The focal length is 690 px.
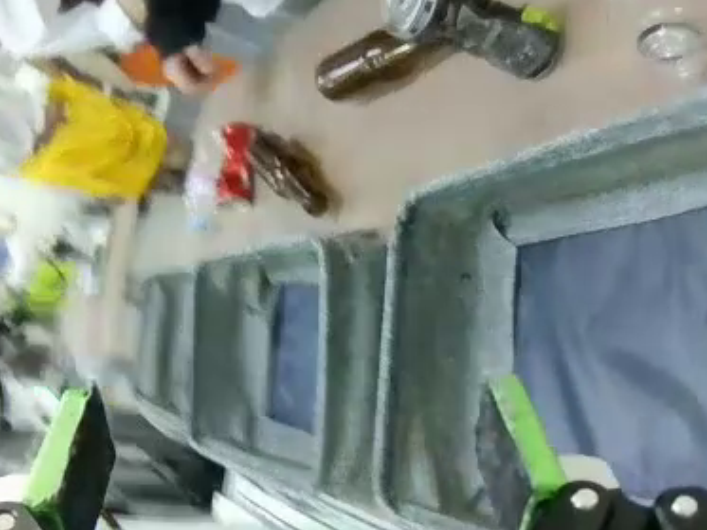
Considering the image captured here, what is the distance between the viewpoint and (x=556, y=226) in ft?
1.469

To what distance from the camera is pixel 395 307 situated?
46.4 cm

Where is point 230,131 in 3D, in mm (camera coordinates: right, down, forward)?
(-175, -191, 961)

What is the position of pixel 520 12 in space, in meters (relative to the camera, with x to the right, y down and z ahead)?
(0.123, -0.178, 0.461)

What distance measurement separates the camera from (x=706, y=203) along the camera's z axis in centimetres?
34.8

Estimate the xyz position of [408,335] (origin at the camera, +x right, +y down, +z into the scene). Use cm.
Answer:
(3.8, 4.9, 46.8)

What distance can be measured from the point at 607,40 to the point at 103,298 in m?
2.415

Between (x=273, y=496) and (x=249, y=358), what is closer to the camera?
(x=249, y=358)

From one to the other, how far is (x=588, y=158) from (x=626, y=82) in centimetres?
11.0

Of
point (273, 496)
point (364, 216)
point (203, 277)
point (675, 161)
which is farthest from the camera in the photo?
point (273, 496)

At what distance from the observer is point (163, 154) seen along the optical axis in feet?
8.579

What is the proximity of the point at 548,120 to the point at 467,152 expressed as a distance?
0.094 meters

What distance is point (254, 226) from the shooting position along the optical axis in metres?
0.931

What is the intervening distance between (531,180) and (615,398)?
0.140 m

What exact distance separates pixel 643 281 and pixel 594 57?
16.5 centimetres

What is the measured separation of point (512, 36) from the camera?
458 millimetres

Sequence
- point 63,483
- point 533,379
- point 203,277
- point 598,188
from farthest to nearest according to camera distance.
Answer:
point 203,277 > point 533,379 > point 598,188 > point 63,483

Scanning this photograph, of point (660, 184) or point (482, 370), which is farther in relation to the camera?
point (482, 370)

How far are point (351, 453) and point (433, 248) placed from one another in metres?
0.177

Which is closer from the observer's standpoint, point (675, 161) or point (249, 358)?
point (675, 161)

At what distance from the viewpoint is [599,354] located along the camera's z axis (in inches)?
16.00

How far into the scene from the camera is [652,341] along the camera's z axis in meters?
0.374

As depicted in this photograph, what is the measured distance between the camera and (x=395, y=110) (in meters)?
0.667
